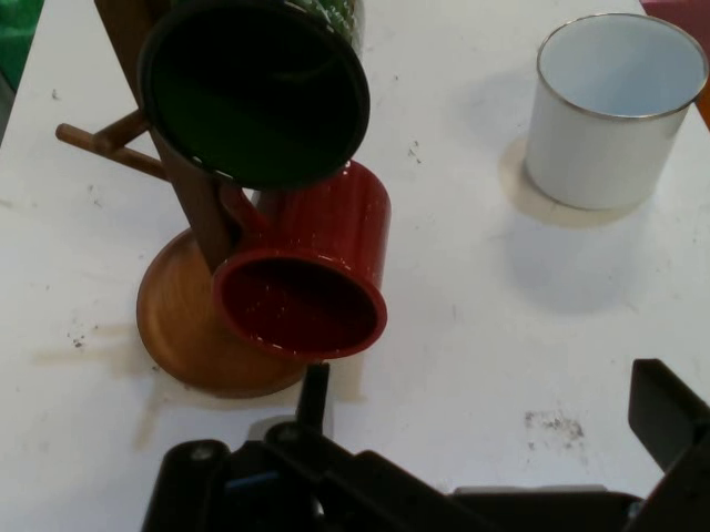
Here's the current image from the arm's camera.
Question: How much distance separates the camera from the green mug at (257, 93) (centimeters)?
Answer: The depth of the green mug at (257, 93) is 33.2 cm.

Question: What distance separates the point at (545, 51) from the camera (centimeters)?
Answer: The point at (545, 51) has a depth from the camera of 46.5 cm.

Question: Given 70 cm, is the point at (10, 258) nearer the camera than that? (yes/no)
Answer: Yes

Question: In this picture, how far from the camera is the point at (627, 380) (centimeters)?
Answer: The distance from the camera to the point at (627, 380) is 42.7 cm.

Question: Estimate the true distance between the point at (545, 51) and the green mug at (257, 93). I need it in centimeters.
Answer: The real-world distance between the point at (545, 51) and the green mug at (257, 93) is approximately 23.1 cm.

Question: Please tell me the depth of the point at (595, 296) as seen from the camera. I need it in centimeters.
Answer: The distance from the camera to the point at (595, 296) comes out to 46.4 cm.

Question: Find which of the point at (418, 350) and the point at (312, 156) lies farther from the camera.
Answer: Between the point at (418, 350) and the point at (312, 156), the greater distance from the camera belongs to the point at (418, 350).

